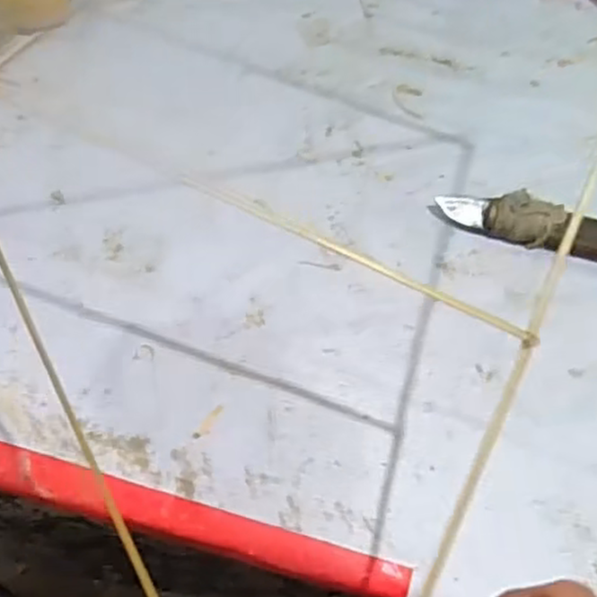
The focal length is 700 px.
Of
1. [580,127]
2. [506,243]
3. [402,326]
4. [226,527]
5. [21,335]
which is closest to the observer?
[226,527]

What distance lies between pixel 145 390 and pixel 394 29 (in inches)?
18.15

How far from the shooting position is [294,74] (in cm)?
66.9

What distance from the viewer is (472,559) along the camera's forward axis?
0.44 m

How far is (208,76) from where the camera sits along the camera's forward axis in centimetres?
64.4

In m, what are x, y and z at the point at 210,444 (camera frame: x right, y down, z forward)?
(-0.057, 0.095, 0.450)

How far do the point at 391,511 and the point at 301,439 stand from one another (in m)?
0.07

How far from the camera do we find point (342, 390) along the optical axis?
1.609 ft

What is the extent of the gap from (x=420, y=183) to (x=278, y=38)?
0.21 metres

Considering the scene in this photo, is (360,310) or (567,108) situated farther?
(567,108)

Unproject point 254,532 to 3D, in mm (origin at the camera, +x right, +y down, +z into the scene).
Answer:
(-27, 144, 426)

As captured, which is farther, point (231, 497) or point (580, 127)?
point (580, 127)

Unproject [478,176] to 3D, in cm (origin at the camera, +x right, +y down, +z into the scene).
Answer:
(15.2, -10.4, 62.7)

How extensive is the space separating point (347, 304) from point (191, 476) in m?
0.18

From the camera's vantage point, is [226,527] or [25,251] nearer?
[226,527]

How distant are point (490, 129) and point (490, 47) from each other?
0.390ft

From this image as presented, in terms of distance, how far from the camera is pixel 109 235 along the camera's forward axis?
535mm

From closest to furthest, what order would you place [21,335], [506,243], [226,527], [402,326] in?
[226,527]
[21,335]
[402,326]
[506,243]

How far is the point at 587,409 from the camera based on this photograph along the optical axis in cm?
51.6

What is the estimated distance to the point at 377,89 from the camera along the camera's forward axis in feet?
2.21

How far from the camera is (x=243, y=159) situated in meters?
0.60

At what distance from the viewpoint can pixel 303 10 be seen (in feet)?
2.33
